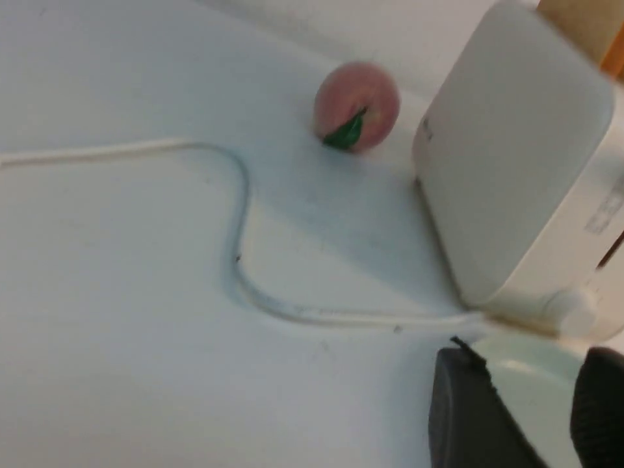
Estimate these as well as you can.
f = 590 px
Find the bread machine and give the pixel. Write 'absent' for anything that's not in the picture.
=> (518, 169)
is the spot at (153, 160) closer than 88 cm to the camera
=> yep
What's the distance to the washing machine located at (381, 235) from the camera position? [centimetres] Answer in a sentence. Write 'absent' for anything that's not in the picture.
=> absent
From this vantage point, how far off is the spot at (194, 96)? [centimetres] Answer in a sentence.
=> The image puts the spot at (194, 96) at a depth of 49.7 cm.
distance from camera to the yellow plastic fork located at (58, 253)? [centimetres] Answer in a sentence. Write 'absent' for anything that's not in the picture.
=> absent
